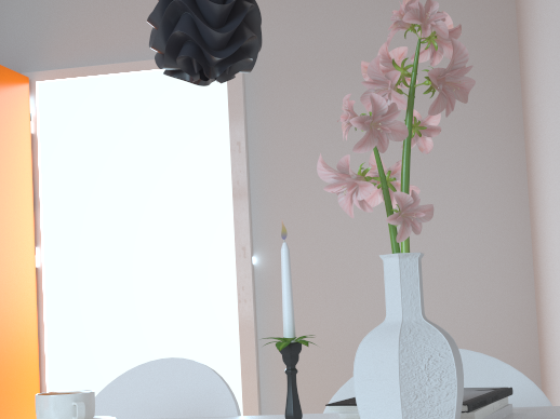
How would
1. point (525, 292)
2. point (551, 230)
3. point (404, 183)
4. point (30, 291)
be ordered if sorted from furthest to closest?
point (30, 291)
point (525, 292)
point (551, 230)
point (404, 183)

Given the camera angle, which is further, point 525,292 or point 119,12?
point 119,12

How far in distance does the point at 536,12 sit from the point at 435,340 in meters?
2.19

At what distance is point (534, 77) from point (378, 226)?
2.97 feet

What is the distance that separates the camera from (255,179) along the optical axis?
3.99 metres

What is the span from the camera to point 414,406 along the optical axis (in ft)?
3.78

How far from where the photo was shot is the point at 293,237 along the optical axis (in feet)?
12.9

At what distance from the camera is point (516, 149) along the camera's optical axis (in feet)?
12.5

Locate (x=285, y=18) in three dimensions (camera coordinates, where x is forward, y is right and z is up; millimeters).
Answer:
(4036, 24, 793)

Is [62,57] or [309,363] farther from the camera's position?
[62,57]

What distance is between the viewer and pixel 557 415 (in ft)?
4.68

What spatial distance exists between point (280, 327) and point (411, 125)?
8.96ft

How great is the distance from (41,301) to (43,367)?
11.0 inches

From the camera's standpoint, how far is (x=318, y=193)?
393 cm

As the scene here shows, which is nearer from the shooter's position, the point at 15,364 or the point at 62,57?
the point at 15,364

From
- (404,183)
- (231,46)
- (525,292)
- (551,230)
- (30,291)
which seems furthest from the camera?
(30,291)

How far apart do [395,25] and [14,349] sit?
9.74 ft

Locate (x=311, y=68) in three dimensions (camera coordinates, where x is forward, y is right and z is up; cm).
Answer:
(399, 13, 58)

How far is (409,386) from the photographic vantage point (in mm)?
1151

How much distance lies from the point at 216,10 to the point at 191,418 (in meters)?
0.70

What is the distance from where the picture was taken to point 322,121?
13.0 feet

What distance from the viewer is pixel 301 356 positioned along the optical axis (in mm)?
3877

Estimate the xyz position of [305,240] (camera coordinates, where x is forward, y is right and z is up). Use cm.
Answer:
(392, 10, -13)
